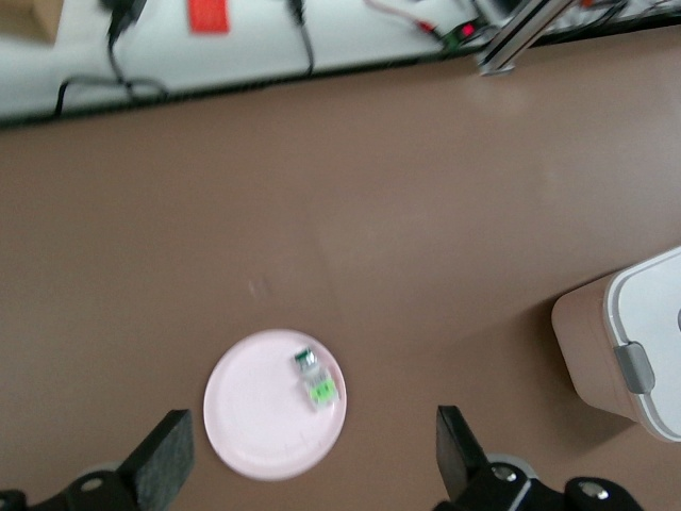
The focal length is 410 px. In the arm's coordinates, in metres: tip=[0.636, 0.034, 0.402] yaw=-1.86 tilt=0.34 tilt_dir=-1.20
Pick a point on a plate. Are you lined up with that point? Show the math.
Plate: at (266, 430)
Going straight down, the gripper lands at: (255, 343)
Gap right in the picture ~ 0.014 m
Gap up in the picture ~ -0.115 m
Picture right, in the arm's axes = (cos(yaw), sin(yaw)) = (cos(-1.86), sin(-1.86)) = (-0.285, -0.958)
Picture up, in the arm's axes = (-sin(yaw), cos(yaw)) = (0.958, -0.285)
Move = gap right * picture right + gap up * picture up = 0.014 * (-0.285, -0.958) + (-0.115) * (0.958, -0.285) = (-0.114, 0.019) m
Goal = tip + move = (0.636, 0.034) + (-0.114, 0.019) = (0.522, 0.053) m
Distance to move = sqrt((-0.114)**2 + 0.019**2) = 0.116 m
Lined up (within 0.02 m)? 0.116 >= 0.02, so no
